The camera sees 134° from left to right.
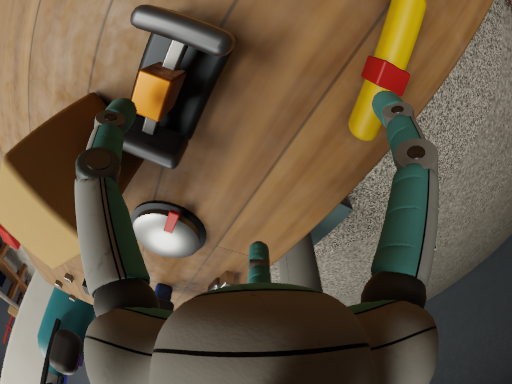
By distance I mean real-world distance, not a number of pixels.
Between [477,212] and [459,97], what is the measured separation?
172.8 centimetres

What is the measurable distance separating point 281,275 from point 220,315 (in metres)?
0.897

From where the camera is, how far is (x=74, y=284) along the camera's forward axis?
2.148ft

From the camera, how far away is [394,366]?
0.104 ft

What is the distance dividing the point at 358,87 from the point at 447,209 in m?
2.195

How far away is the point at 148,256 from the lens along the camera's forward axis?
45.3 cm

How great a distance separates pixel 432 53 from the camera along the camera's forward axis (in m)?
0.179

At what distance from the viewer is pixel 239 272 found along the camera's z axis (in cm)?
49.2

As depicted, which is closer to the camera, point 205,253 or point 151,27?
point 151,27

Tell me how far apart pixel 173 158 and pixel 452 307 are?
5.973 m

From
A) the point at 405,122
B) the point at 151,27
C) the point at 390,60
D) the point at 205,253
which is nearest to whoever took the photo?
the point at 405,122

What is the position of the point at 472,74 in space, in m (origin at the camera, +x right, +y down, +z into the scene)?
(1.373, -0.745, 0.748)

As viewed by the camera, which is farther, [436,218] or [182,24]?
[182,24]

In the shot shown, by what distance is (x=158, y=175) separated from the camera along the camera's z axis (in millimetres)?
305

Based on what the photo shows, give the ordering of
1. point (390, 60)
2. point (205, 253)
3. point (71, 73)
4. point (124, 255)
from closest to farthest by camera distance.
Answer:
point (124, 255) < point (390, 60) < point (71, 73) < point (205, 253)

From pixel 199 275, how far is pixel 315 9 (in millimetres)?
559

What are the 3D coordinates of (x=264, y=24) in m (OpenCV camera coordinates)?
(0.009, -0.173, 0.181)

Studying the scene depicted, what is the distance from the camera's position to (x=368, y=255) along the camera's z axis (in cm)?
192.8

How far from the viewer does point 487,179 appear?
130.2 centimetres

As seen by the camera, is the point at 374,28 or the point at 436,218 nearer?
the point at 436,218

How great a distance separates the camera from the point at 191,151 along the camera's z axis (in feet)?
0.922

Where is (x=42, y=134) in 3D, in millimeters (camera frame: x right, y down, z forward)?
(-201, -54, 131)

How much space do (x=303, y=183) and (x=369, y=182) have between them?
121.2cm
